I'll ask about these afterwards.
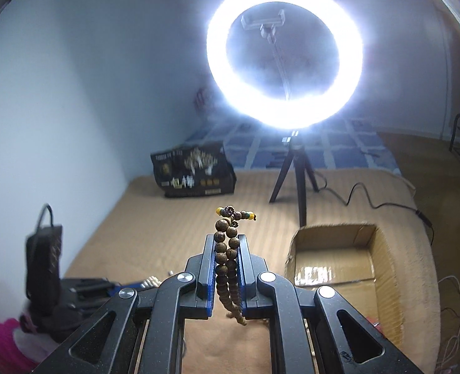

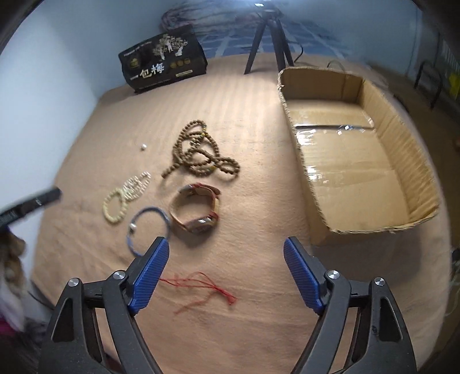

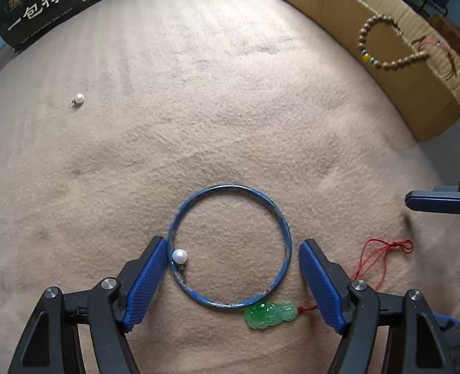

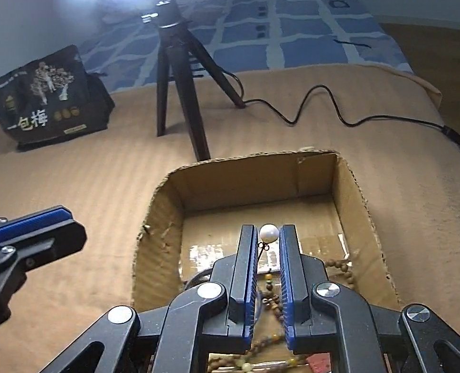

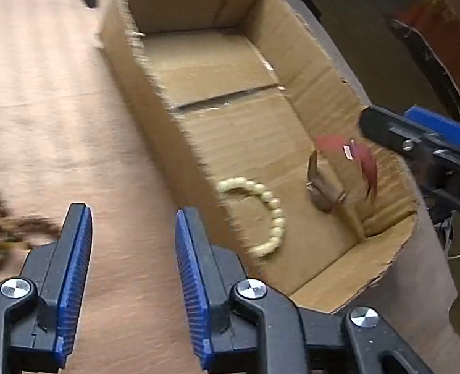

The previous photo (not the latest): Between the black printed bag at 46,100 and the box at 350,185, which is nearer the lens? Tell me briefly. Going with the box.
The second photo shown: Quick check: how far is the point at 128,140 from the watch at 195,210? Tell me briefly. roughly 24.4 cm
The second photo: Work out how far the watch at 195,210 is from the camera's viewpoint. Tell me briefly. That's 21.7 cm.
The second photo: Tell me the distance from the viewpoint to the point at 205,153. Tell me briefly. 23.4 cm or so.
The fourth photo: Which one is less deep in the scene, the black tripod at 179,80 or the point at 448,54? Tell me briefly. the black tripod at 179,80
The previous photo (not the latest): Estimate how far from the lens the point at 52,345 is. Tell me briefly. Estimated at 23.8 cm.
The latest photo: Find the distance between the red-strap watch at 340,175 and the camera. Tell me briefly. Around 33.5 cm.
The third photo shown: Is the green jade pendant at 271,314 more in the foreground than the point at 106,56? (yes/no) Yes.
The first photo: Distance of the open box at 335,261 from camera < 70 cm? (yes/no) Yes.
